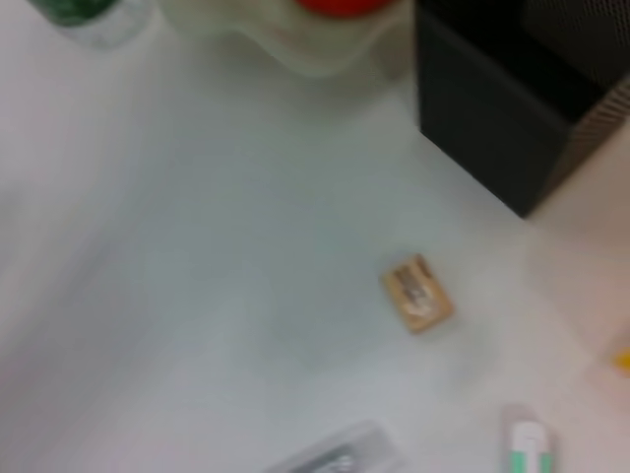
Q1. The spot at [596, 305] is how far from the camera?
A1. 270 millimetres

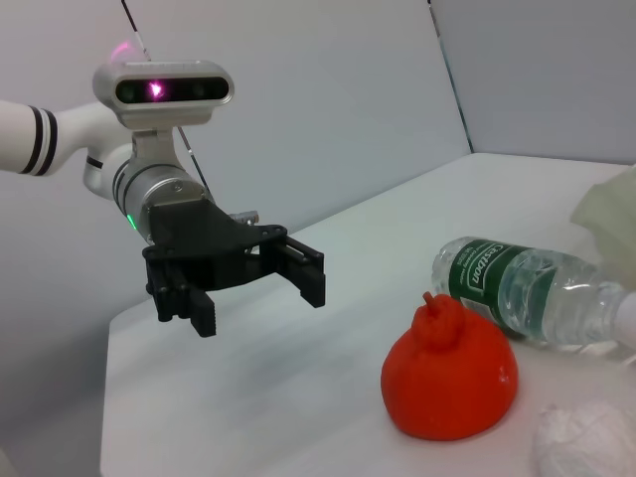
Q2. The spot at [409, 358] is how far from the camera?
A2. 363 millimetres

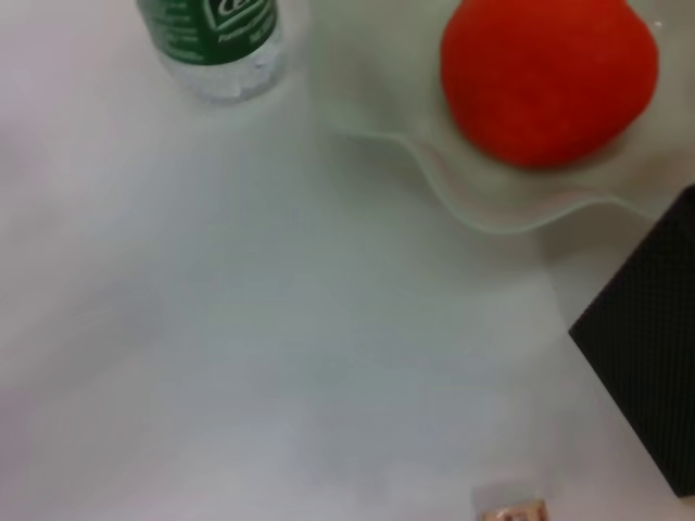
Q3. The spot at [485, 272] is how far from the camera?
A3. 275 millimetres

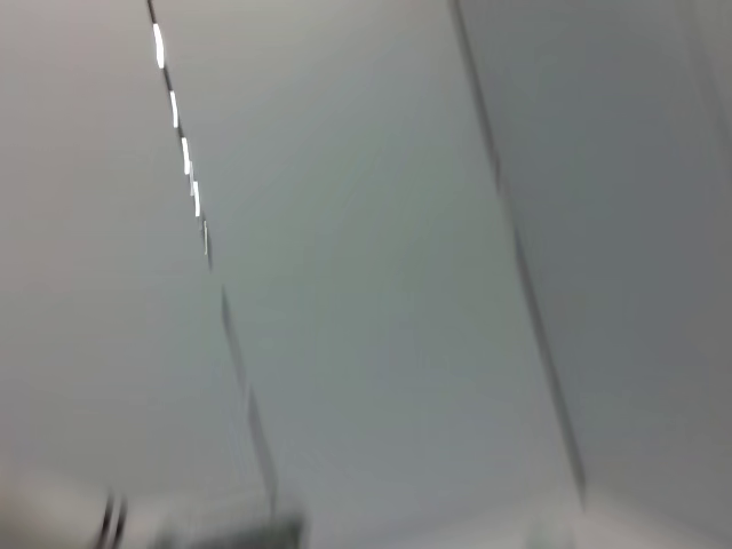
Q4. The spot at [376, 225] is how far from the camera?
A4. 924 millimetres

